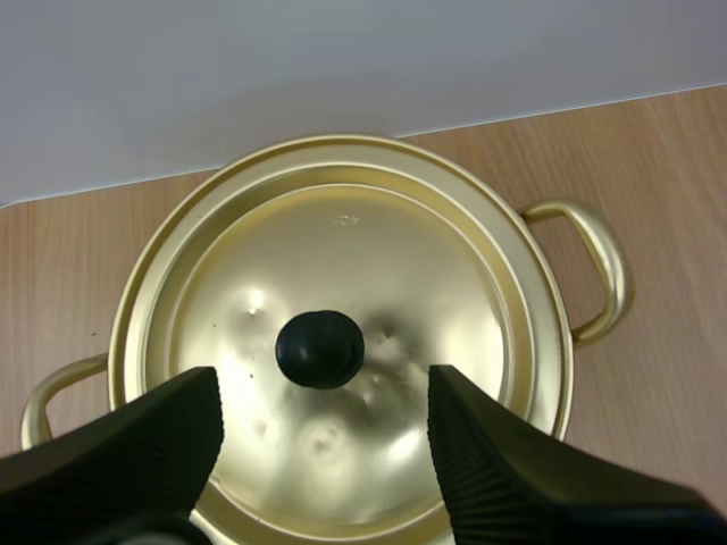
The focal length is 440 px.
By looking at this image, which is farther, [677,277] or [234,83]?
[677,277]

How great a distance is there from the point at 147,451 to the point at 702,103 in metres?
0.300

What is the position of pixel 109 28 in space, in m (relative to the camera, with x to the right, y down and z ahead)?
(-0.088, -0.081, 0.146)

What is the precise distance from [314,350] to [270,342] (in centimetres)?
3.7

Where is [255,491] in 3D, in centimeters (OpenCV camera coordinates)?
(-4.2, 7.9, 15.8)

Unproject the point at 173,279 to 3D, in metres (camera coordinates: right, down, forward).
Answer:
(-0.077, 0.003, 0.171)

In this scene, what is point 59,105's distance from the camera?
0.181m

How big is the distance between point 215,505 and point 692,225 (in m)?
0.259

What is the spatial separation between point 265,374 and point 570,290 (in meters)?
0.160

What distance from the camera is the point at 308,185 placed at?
17.3 cm

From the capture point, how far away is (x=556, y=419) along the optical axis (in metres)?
0.149

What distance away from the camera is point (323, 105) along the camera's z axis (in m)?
0.208

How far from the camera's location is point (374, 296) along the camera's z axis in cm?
16.4

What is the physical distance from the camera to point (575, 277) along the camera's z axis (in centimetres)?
23.0

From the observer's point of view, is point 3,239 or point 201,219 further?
point 3,239

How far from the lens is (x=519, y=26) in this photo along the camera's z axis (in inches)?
6.78

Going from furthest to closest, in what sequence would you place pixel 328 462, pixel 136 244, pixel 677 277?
pixel 136 244
pixel 677 277
pixel 328 462

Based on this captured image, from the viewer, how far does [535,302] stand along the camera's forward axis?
155mm

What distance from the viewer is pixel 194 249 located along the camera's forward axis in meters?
0.172

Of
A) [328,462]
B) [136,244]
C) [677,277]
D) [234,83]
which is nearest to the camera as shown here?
[328,462]

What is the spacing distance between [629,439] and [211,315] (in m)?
0.204

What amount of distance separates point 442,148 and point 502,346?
132 millimetres
